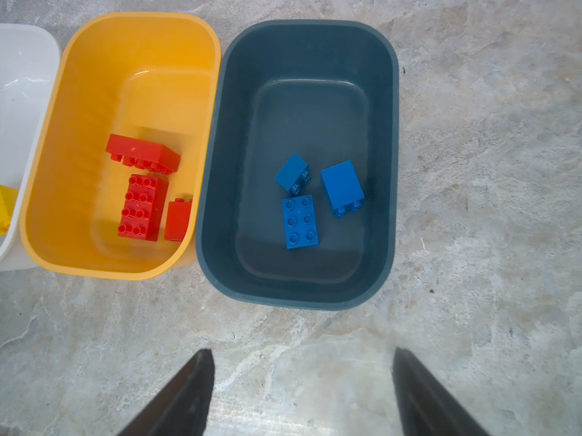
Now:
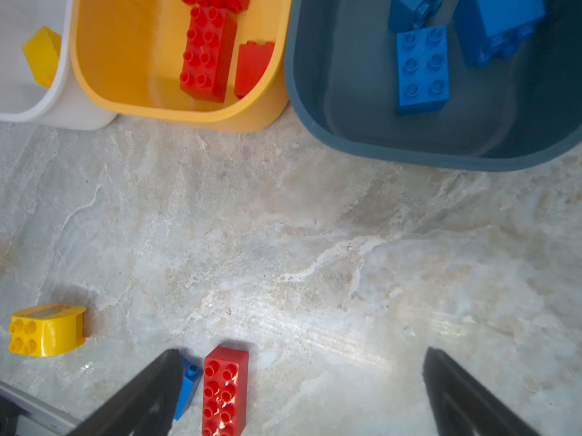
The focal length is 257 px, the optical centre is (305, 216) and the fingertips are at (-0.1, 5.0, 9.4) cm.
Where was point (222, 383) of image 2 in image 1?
out of view
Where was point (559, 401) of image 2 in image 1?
out of view
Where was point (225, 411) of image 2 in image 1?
out of view
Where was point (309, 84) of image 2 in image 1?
[220, 243]
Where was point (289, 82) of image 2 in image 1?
[198, 253]
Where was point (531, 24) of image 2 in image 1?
[359, 201]
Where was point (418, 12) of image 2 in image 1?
[292, 189]
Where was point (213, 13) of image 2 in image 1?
[148, 181]
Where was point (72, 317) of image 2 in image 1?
out of view
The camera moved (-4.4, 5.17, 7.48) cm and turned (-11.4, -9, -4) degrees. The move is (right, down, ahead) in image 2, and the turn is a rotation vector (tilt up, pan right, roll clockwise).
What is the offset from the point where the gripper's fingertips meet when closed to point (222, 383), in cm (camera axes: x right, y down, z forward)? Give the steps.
In image 1: out of view, so can't triangulate
Depth ≈ 21.2 cm
Right of the camera ≈ -6.8 cm
Down from the camera ≈ 12.9 cm
From the fingertips = (right, down, depth) − fingertips = (-6.8, 12.9, 21.2) − (-0.1, 5.0, 9.4) = (-6.7, 7.9, 11.8) cm
Between the fingers? no
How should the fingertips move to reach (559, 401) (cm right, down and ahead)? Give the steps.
In image 1: out of view, so can't triangulate
Depth ≈ 17.7 cm
Right of the camera ≈ 17.6 cm
Down from the camera ≈ 11.9 cm
From the fingertips = (right, down, depth) − fingertips = (17.6, 11.9, 17.7) − (-0.1, 5.0, 9.4) = (17.7, 6.9, 8.3) cm
Between the fingers? no
